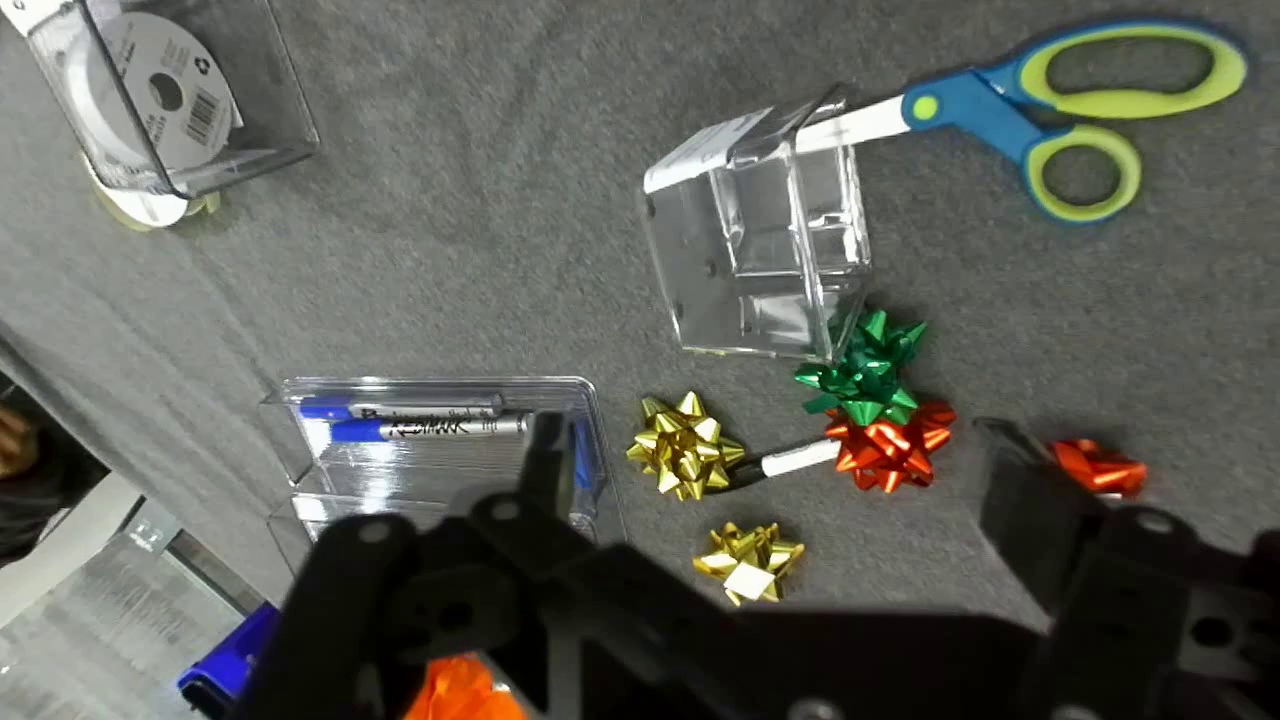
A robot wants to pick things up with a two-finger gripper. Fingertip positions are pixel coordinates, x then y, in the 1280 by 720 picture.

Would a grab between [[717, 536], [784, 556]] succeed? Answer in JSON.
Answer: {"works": false, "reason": "too_narrow"}

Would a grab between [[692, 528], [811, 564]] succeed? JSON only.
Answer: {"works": true}

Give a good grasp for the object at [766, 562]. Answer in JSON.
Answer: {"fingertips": [[687, 531], [811, 572]]}

